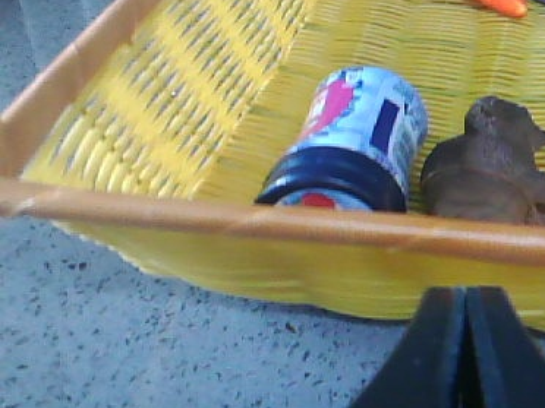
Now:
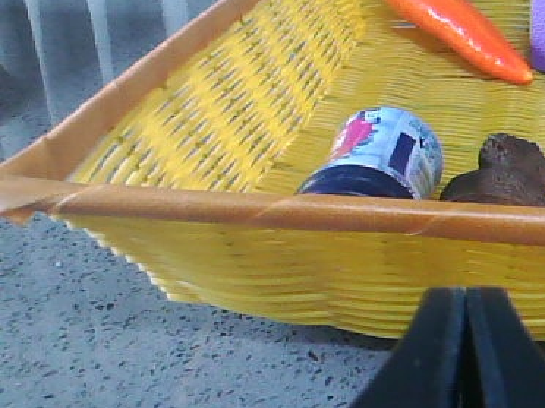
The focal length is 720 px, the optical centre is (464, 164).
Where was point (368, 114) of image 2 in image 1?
[350, 75]
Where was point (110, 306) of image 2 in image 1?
[82, 265]
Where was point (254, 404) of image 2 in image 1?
[230, 380]
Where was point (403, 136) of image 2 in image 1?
[386, 104]
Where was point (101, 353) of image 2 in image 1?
[75, 319]
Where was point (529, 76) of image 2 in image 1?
[522, 9]
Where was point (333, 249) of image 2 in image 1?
[311, 251]
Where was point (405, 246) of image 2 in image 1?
[385, 254]
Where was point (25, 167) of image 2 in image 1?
out of view
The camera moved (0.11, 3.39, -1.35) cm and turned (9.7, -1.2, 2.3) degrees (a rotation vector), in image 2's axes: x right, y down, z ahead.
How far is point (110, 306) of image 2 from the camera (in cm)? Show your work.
In image 1: (82, 265)
Lens distortion: small
Without the rotation = (82, 265) rotated by (-9.7, 1.2, -2.3) degrees = (93, 407)
Disparity in y = 407 − 306 = 101 px
Pixels from centre = 407 − 164 = 243 px
Depth = (focal length × move down − pixels from centre × move ahead) ÷ disparity = (720 × 3.39 − 243 × (-1.35)) ÷ 101 = (2440.8 − (-328.05)) ÷ 101 = 2768.85 ÷ 101 = 27.4 cm
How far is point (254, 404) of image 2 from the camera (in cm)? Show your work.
In image 1: (230, 380)
Lens distortion: small
Without the rotation = (230, 380) rotated by (-9.7, 1.2, -2.3) degrees = (243, 529)
Disparity in y = 529 − 404 = 125 px
Pixels from centre = 529 − 164 = 365 px
Depth = (focal length × move down − pixels from centre × move ahead) ÷ disparity = (720 × 3.39 − 365 × (-1.35)) ÷ 125 = (2440.8 − (-492.75)) ÷ 125 = 2933.55 ÷ 125 = 23.5 cm
